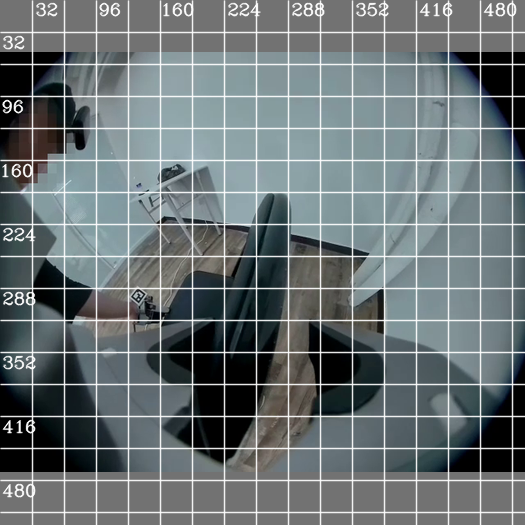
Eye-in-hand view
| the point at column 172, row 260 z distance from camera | 51.2 inches |
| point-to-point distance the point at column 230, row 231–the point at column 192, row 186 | 26.6 inches |
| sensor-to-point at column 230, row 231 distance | 57.1 inches |
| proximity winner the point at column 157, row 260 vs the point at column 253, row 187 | The point at column 253, row 187 |
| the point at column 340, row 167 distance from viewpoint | 22.9 inches |
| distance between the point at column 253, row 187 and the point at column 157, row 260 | 58.6 inches |
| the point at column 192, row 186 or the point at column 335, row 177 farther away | The point at column 192, row 186 |
